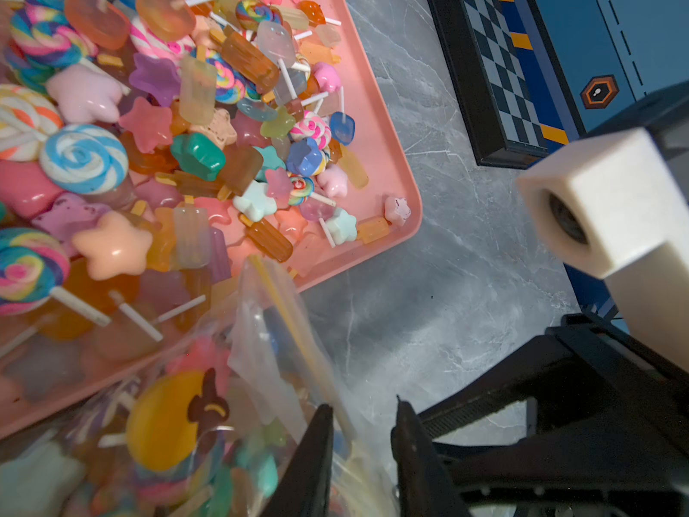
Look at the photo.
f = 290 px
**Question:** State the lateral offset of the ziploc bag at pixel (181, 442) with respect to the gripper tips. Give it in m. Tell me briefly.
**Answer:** Maybe 0.059 metres to the left.

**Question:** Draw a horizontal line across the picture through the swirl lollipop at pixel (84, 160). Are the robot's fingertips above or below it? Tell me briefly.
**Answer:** In the picture, the robot's fingertips are below the swirl lollipop at pixel (84, 160).

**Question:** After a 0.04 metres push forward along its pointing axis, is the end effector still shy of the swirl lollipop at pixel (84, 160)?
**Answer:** yes

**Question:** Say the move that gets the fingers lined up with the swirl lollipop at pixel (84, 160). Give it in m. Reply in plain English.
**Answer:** 0.112 metres to the left and 0.067 metres up to line up with the swirl lollipop at pixel (84, 160).

